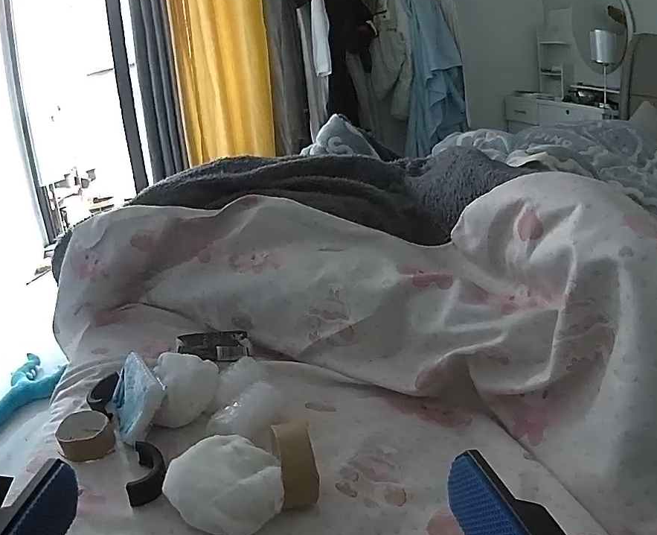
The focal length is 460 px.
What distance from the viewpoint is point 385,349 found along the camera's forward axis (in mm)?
401

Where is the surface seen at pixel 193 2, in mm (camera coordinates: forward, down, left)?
(1792, -1242, 561)

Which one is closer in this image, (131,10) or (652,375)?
(652,375)

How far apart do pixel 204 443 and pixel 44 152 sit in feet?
8.35

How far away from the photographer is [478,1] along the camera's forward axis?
2.15 m

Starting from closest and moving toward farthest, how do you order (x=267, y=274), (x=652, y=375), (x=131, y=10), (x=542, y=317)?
(x=652, y=375)
(x=542, y=317)
(x=267, y=274)
(x=131, y=10)

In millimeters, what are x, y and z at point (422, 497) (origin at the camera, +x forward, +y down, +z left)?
(274, 150, -68)

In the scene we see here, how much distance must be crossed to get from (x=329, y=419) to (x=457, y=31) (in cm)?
212.3

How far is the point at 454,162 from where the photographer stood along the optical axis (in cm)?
45.5

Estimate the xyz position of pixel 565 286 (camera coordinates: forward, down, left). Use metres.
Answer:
(0.285, 0.008, -0.164)

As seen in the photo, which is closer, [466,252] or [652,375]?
[652,375]

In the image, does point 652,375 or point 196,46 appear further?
point 196,46

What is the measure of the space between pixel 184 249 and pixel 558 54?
2.56 meters

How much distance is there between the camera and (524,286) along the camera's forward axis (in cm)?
36.0

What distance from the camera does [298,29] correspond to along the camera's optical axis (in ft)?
5.99

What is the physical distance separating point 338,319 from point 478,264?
0.462ft

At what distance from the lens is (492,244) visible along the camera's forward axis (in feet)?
1.23

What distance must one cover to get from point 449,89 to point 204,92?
1.14 m

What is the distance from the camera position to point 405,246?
1.600 feet

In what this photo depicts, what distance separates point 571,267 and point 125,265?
0.48 m

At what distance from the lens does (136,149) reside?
2.27 metres

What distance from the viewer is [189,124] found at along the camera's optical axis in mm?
1980

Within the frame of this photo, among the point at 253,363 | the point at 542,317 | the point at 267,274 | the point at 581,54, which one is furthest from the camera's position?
the point at 581,54
